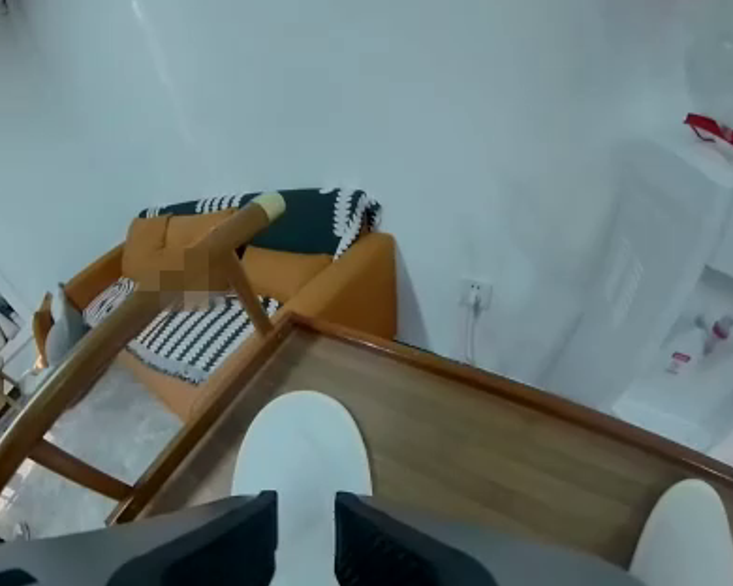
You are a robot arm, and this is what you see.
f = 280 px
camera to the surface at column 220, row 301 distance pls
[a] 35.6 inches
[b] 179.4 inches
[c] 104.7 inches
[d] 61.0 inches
a
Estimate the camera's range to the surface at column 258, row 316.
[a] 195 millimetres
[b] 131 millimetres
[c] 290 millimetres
c
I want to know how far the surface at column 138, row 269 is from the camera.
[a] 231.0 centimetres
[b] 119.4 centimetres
b
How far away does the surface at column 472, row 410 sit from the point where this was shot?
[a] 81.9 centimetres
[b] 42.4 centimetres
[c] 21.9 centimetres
c
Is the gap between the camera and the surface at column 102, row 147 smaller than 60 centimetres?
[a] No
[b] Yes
a
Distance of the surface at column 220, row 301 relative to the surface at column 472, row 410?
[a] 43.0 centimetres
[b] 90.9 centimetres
b
